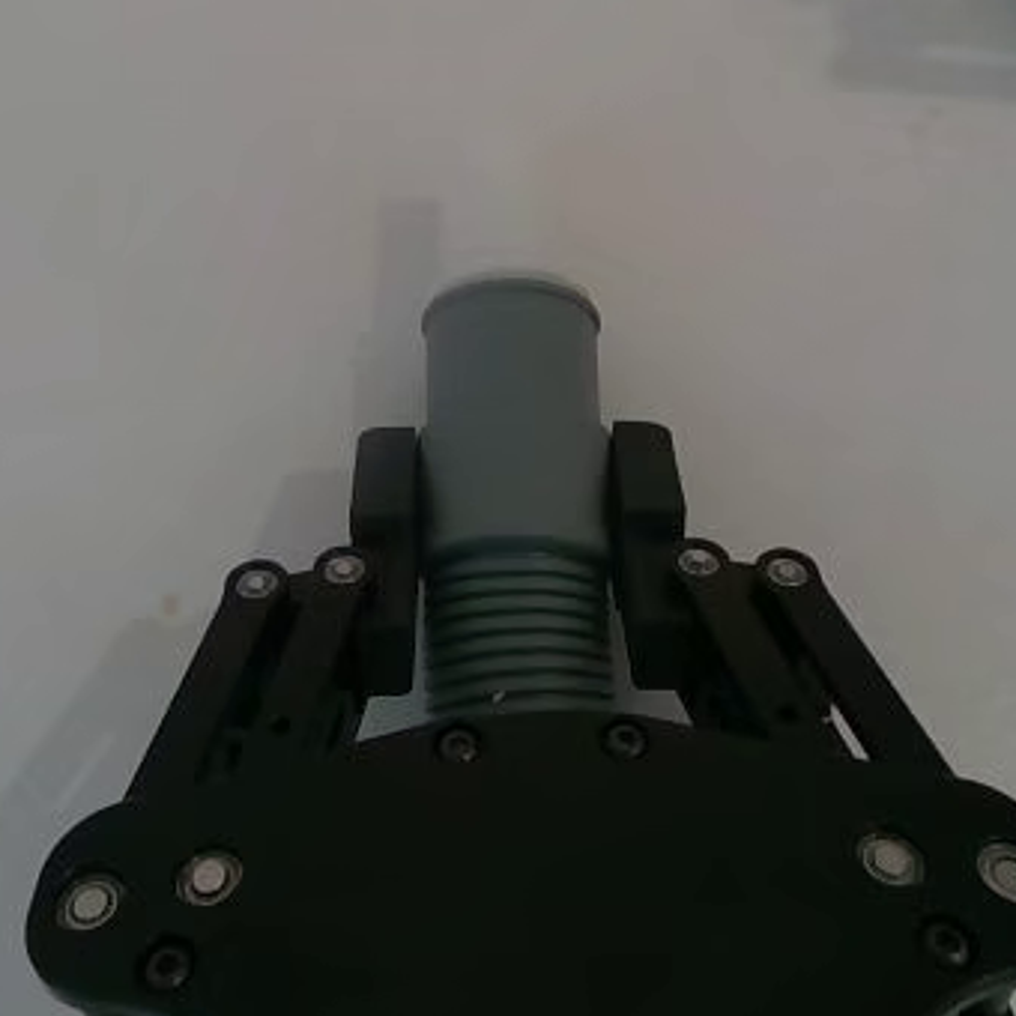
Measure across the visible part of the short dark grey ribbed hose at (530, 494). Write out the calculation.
True span ≈ 2.3 cm
Endpoints: (425, 499), (604, 492)
Span in pixels = √((604 - 425)² + (499 - 492)²) = 179 px
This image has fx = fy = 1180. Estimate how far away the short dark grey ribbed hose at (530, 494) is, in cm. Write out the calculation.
Distance from the camera = focal length · true span / span in pixels = 1180 · 2.3 / 179 = 15.2 cm
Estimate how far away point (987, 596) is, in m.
0.153
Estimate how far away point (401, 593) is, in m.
0.140
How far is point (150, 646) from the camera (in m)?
0.152
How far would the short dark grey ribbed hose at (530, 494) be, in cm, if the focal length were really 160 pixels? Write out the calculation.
Distance from the camera = focal length · true span / span in pixels = 160 · 2.3 / 179 = 2.1 cm
